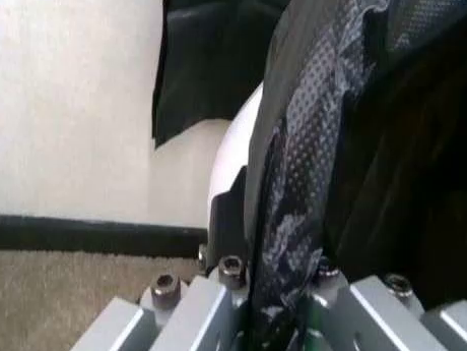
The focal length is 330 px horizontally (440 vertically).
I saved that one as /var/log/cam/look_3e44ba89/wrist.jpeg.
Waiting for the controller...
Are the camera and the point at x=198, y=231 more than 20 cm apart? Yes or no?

Yes.

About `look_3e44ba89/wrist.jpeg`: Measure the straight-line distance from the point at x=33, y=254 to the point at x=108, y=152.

17.4 cm.

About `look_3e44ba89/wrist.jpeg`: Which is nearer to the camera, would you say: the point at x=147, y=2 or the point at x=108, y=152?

The point at x=147, y=2.

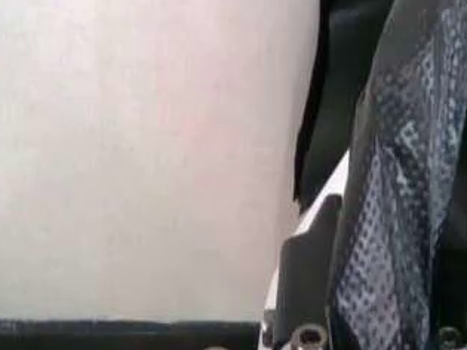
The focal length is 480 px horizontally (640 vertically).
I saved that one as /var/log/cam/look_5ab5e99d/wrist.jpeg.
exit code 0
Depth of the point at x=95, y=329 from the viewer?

45.2 cm.

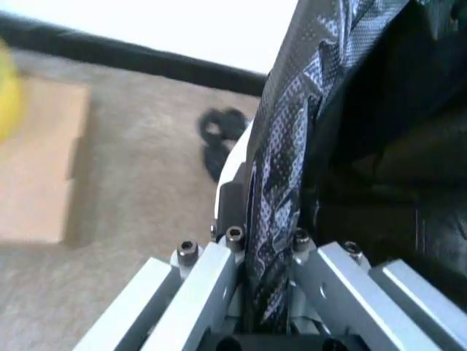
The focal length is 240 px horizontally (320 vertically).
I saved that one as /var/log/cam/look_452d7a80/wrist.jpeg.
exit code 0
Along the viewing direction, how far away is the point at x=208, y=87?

50.8 cm.

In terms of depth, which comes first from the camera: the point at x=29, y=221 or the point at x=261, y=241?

The point at x=261, y=241.

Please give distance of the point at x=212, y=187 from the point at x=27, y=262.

28.5 cm.

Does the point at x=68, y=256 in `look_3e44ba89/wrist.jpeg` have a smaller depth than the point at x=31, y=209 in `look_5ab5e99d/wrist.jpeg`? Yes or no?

No.

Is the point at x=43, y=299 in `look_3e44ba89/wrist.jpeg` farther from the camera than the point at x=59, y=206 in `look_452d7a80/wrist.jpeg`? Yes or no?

Yes.

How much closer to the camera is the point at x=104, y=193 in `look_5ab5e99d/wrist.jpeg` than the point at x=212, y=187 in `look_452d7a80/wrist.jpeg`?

6.8 cm.

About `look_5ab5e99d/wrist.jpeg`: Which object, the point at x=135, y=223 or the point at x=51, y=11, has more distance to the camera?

The point at x=135, y=223.

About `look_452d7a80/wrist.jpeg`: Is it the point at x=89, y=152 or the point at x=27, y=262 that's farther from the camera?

The point at x=89, y=152.

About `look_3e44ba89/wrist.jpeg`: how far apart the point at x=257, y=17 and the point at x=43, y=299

38.0 cm.

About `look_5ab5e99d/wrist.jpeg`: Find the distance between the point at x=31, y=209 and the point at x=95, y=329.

11.2 cm.

